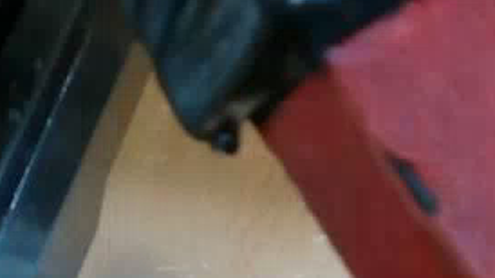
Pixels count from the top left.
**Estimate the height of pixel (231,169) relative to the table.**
About 0.0 centimeters

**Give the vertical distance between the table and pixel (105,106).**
About 5.2 centimeters

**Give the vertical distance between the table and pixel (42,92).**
About 5.6 centimeters

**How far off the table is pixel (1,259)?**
About 5.4 centimeters

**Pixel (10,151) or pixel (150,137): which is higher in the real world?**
Pixel (10,151)

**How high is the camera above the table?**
About 26.7 centimeters

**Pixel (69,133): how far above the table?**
About 5.4 centimeters

